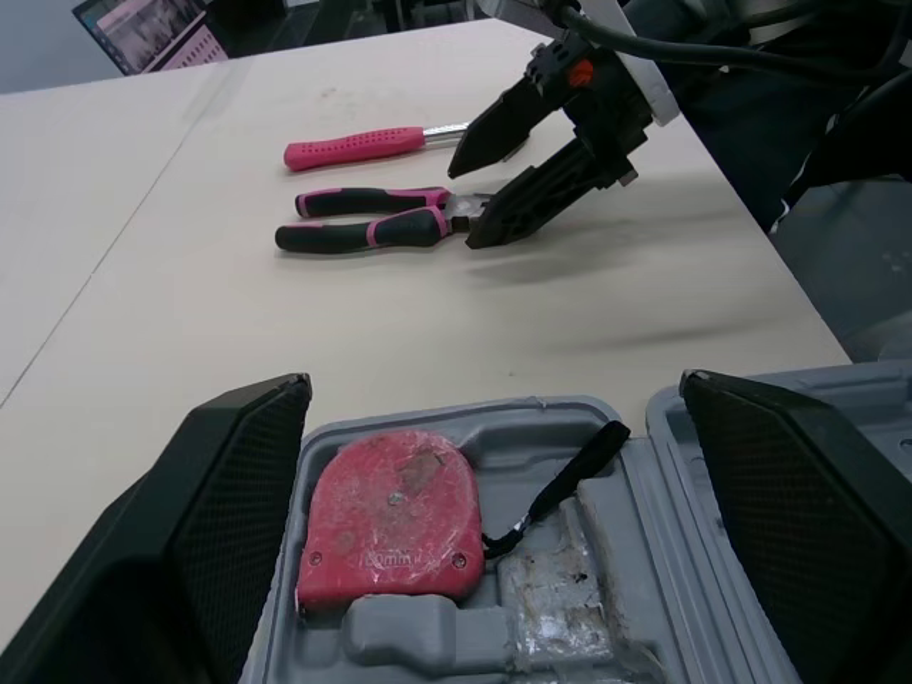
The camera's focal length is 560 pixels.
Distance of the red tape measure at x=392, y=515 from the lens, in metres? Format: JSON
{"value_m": 0.193}
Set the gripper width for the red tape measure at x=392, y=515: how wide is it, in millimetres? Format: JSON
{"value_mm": 60}
